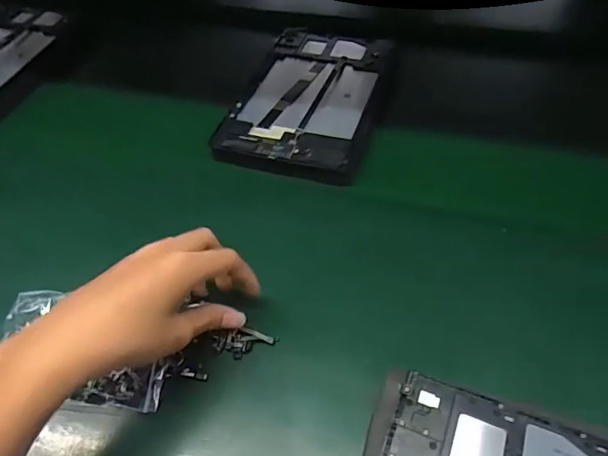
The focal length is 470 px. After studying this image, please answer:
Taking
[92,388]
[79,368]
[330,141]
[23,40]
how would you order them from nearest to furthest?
1. [79,368]
2. [92,388]
3. [330,141]
4. [23,40]

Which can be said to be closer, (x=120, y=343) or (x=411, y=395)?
(x=120, y=343)

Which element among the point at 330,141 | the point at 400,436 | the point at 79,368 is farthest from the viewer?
the point at 330,141

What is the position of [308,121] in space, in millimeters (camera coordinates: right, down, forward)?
(4, -113, 503)

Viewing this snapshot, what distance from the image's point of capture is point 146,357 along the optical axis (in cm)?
28.5

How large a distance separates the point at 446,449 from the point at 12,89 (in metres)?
0.63

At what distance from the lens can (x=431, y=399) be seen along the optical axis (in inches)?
11.77

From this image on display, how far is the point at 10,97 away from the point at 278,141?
36.0 cm

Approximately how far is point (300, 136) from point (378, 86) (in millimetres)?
123

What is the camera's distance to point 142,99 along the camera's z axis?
584mm

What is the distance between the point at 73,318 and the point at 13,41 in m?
0.58

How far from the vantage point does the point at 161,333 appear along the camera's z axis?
287 mm

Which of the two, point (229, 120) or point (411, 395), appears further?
point (229, 120)

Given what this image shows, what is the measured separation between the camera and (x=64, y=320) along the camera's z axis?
257 mm

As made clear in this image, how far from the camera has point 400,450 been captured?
279mm

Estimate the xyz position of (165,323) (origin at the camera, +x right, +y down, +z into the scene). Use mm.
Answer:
(-85, 58, 290)

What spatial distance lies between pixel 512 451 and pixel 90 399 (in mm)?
274

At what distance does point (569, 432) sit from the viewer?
11.01 inches

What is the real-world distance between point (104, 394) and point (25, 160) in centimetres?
31.9

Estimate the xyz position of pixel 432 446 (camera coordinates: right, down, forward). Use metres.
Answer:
(0.076, 0.130, 0.280)

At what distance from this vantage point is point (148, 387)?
32.5 cm

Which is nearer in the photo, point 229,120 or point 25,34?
point 229,120

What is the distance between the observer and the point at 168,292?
288mm
